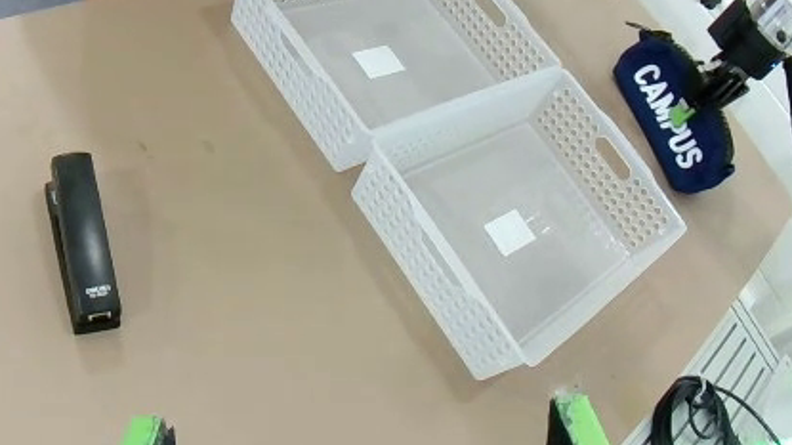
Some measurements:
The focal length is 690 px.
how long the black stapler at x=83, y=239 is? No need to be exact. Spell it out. Twelve centimetres
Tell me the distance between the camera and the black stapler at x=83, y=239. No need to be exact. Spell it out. Forty-two centimetres
